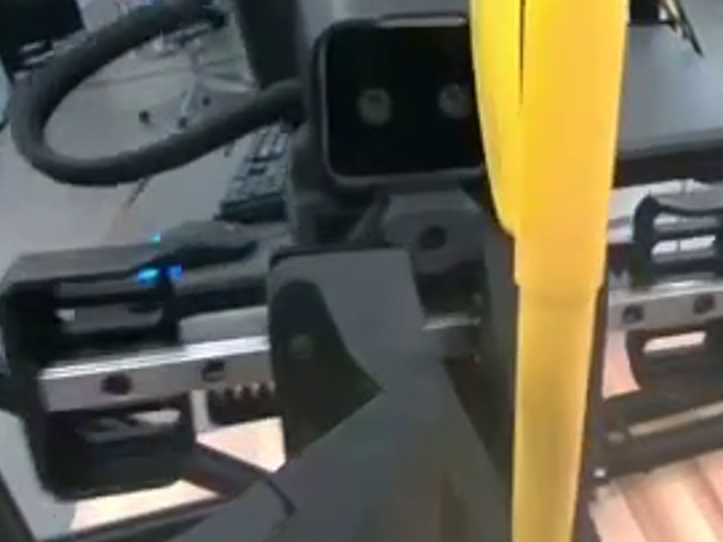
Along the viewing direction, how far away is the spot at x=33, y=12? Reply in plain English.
The spot at x=33, y=12 sits 553.8 cm from the camera.

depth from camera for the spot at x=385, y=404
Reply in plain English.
By my estimate, the spot at x=385, y=404 is 9.4 cm from the camera.

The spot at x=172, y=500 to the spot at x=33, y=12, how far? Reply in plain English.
A straight line from the spot at x=172, y=500 to the spot at x=33, y=12 would be 540.7 cm long.

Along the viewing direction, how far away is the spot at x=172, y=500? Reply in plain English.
The distance between the lens and the spot at x=172, y=500 is 72.9 cm.

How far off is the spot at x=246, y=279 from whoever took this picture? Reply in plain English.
The spot at x=246, y=279 appears at a camera distance of 95.0 cm.

